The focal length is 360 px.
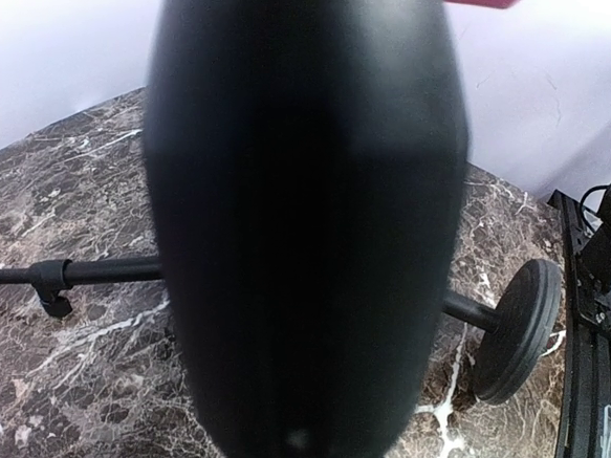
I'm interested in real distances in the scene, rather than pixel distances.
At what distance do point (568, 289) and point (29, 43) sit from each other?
2.550 ft

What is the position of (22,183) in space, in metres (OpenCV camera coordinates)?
(-0.326, -0.052, 0.323)

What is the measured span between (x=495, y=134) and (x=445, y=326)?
41.6 cm

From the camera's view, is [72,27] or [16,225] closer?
[16,225]

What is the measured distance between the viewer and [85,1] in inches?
15.55

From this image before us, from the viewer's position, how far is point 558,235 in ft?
1.396

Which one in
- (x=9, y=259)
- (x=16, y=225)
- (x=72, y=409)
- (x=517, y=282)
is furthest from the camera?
(x=16, y=225)

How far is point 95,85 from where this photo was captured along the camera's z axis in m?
0.495

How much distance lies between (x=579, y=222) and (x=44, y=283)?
675mm

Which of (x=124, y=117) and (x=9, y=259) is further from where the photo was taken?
(x=124, y=117)

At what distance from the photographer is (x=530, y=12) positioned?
16.21 inches

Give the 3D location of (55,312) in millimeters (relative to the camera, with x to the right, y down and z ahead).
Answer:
(-189, 64, 221)

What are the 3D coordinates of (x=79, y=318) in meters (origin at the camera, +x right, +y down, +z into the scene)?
(-0.172, 0.068, 0.230)

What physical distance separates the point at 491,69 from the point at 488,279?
0.371 m

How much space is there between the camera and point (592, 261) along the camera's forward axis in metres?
0.346

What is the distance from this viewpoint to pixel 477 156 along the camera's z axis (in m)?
0.585

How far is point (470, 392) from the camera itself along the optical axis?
0.785ft

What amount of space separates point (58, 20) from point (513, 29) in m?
0.693

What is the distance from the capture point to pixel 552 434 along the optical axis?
21.2 centimetres

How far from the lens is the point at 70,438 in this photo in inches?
6.51

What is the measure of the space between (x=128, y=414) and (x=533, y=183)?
666 mm

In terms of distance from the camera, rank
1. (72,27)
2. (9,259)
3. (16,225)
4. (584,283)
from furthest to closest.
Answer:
(72,27) > (584,283) > (16,225) > (9,259)

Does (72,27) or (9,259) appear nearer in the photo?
(9,259)
